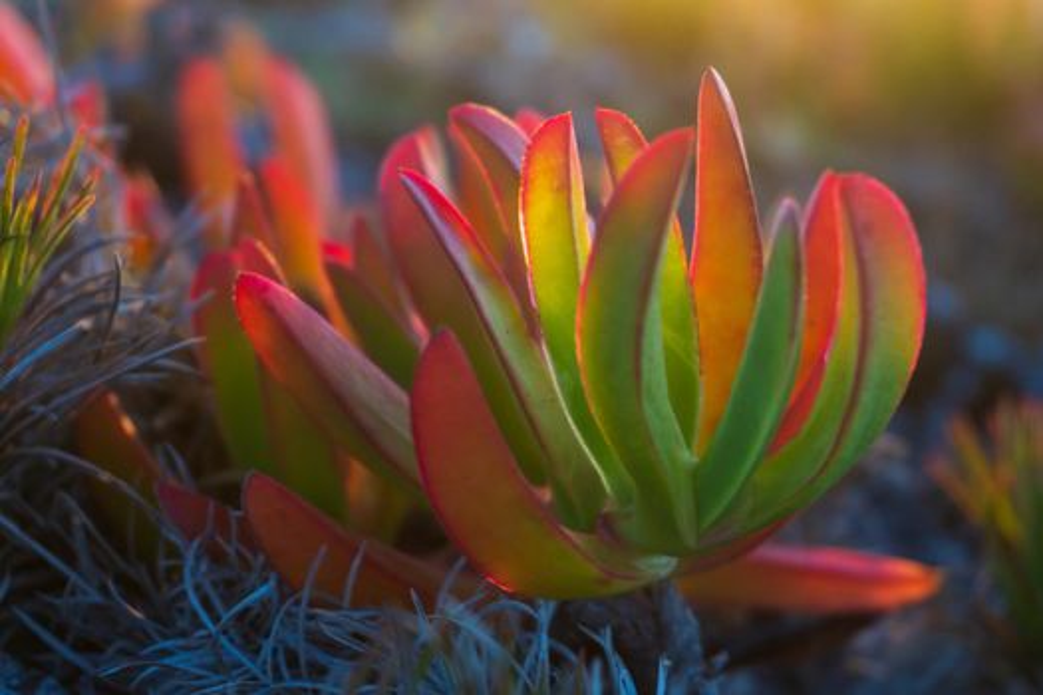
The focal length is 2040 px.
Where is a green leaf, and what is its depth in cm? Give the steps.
Position in the image: (755, 380)
Edges: (708, 527), (795, 209)
Size in pixels = sqrt((795 - 708)**2 + (527 - 209)**2) = 330 px
Physical size ~ 6.2 cm
Depth = focal length * physical size / size in pixels = 2040 * 6.2 / 330 = 38.3 cm
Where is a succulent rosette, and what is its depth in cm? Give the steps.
Position in the image: (606, 346)
Edges: (261, 352), (916, 340)
Size in pixels = sqrt((916 - 261)**2 + (352 - 340)**2) = 655 px
Physical size ~ 12.7 cm
Depth = focal length * physical size / size in pixels = 2040 * 12.7 / 655 = 39.6 cm
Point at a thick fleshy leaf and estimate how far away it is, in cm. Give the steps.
Position in the image: (632, 346)
Edges: (640, 155), (644, 541)
Size in pixels = sqrt((644 - 640)**2 + (541 - 155)**2) = 386 px
Physical size ~ 7.1 cm
Depth = focal length * physical size / size in pixels = 2040 * 7.1 / 386 = 37.5 cm
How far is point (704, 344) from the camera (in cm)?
41.3
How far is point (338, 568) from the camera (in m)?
0.406
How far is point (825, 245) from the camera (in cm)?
42.1
